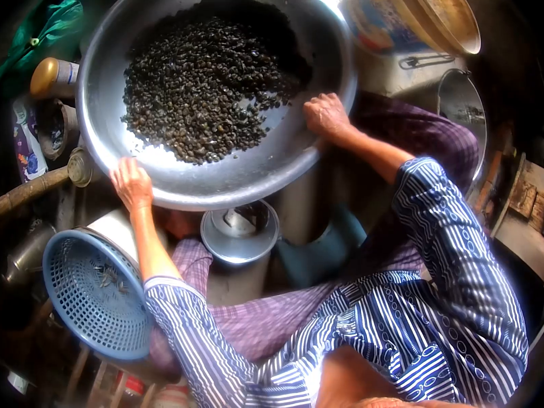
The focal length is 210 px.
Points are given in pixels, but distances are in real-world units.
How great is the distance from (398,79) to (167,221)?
0.911 metres

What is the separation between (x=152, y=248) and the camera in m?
0.319

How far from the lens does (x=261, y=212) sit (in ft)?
2.105

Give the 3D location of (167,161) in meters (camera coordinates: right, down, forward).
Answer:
(-0.282, -0.115, 0.504)

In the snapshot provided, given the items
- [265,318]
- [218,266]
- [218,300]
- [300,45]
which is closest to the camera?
[265,318]

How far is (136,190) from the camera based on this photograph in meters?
0.357

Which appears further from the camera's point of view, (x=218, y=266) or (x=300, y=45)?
(x=218, y=266)

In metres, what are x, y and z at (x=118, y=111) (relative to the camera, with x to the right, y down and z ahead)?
(-0.372, -0.231, 0.371)

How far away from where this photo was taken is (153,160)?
19.27 inches

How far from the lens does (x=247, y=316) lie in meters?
0.341

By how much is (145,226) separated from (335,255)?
438 mm

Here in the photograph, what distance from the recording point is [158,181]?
0.440 m

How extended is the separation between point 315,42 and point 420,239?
1.732 feet

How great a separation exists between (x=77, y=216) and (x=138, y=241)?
1.762 feet

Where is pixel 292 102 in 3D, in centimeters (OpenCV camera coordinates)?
(5.7, -28.2, 53.0)

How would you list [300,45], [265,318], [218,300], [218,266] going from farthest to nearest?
[218,300], [218,266], [300,45], [265,318]

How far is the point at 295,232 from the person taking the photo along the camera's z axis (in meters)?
0.688

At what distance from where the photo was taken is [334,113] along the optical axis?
37.4 cm

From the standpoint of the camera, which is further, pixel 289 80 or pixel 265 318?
pixel 289 80

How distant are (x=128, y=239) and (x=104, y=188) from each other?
288mm

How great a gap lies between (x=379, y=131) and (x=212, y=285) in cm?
76.1

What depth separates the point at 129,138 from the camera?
0.450m

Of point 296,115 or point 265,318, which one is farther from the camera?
point 296,115
